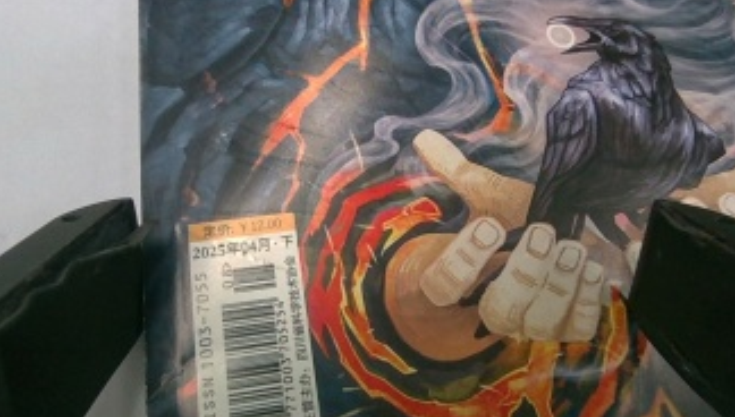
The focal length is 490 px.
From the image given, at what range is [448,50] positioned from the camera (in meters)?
0.115

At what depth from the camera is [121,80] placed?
0.113m

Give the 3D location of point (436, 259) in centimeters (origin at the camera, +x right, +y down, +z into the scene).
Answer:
(1.3, 1.0, 9.6)

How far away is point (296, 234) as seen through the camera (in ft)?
0.313

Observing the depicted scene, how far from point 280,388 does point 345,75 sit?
2.62 inches

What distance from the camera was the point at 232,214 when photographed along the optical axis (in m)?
0.096

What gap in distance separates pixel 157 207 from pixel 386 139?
47mm

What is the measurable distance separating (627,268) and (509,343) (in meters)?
0.030

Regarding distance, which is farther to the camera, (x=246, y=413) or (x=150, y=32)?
(x=150, y=32)

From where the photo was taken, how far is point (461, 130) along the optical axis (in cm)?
10.8

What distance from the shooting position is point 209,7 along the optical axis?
0.360 feet

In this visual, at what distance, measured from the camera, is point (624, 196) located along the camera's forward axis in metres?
0.106

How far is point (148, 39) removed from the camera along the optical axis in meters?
0.109

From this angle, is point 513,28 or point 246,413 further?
point 513,28

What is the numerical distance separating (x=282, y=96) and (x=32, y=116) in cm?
5.6

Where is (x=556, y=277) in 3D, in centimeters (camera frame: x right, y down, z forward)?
(3.7, 1.4, 9.7)

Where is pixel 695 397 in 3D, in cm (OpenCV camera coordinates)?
(5.6, 3.2, 8.3)

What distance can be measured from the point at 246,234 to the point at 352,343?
2.9cm

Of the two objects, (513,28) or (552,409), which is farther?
(513,28)

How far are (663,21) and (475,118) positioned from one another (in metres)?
0.061

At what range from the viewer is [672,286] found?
0.078m
